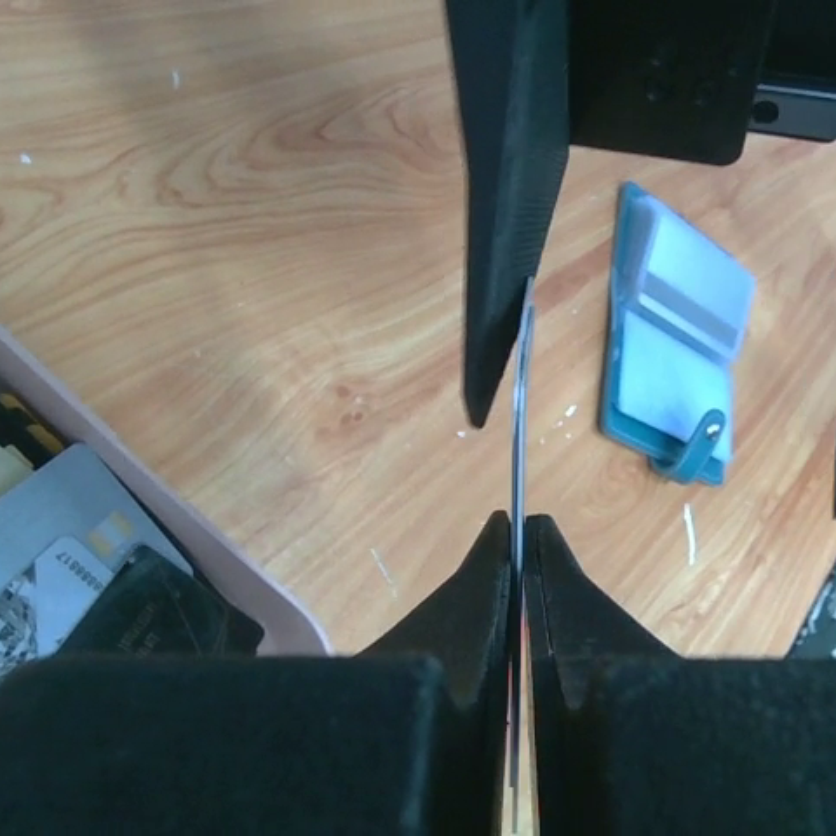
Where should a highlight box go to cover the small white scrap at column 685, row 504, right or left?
right

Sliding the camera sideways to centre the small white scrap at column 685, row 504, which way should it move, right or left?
right

